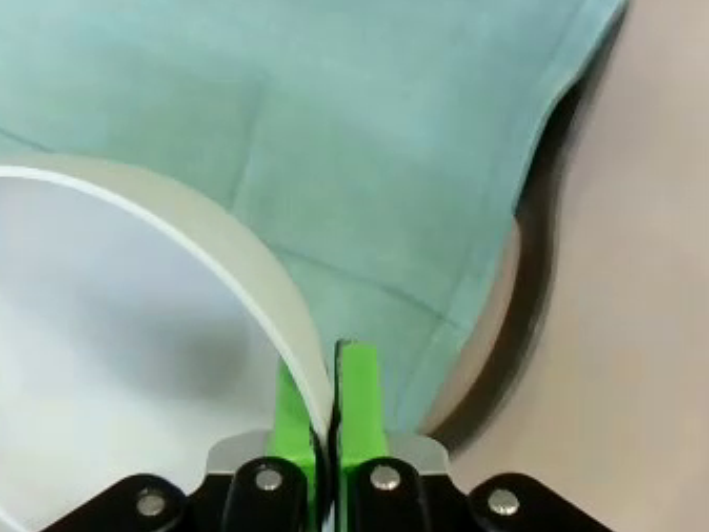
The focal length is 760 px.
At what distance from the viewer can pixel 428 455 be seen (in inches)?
4.87

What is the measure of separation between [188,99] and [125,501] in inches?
6.69

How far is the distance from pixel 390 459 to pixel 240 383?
0.06m

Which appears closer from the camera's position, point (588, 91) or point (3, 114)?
point (588, 91)

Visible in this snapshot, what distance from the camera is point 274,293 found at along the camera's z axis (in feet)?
0.44

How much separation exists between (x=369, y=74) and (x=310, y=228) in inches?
2.15

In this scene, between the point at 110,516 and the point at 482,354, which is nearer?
the point at 110,516

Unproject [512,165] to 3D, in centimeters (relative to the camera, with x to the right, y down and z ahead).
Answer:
(4.9, -3.1, 23.3)

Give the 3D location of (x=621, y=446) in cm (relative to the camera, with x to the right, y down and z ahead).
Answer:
(10.3, 7.1, 27.8)

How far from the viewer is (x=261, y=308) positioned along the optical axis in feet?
0.41

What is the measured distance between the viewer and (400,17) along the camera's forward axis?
0.23m

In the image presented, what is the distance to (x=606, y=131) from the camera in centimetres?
24.4

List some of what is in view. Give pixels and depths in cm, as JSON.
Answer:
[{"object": "white bowl", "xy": [36, 350], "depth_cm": 17.3}]

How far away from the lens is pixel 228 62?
24.2 centimetres

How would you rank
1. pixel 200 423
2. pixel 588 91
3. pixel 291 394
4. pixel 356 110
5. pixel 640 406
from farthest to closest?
pixel 640 406 → pixel 356 110 → pixel 588 91 → pixel 200 423 → pixel 291 394

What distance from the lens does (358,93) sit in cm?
24.2

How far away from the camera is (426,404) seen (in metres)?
0.26
